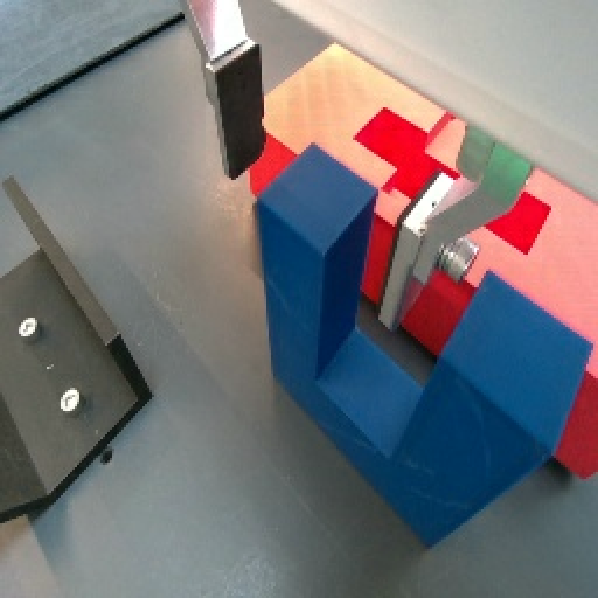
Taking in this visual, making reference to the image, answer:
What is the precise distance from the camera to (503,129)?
0.204 feet

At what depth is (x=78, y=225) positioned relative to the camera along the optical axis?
0.261 meters

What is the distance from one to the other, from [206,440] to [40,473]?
0.080 metres

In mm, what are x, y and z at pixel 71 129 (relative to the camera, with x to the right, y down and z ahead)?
(-192, -110, 313)

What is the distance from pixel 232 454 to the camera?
18.6 centimetres

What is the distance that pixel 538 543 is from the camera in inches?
6.52

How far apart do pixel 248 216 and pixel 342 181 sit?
14.0 cm

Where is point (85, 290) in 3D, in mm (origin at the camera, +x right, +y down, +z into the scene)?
(-98, -3, 172)

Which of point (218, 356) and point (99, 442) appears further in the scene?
point (218, 356)

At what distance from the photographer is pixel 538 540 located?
6.53 inches

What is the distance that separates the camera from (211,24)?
0.397 ft

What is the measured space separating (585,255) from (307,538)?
0.540 ft

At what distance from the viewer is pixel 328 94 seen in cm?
23.6

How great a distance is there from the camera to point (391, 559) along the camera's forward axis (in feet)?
0.536

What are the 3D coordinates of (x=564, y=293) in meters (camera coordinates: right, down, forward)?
(0.121, -0.002, 0.161)

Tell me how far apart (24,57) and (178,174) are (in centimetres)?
18.2

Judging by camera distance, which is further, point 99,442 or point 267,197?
point 99,442

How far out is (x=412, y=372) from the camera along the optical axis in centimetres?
20.5

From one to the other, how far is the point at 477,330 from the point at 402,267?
2.6cm

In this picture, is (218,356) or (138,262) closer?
(218,356)

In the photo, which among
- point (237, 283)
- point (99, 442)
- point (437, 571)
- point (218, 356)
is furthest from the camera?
point (237, 283)

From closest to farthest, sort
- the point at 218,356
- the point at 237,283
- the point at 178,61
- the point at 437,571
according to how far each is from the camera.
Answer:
the point at 437,571 → the point at 218,356 → the point at 237,283 → the point at 178,61

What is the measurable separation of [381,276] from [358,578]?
0.374 ft
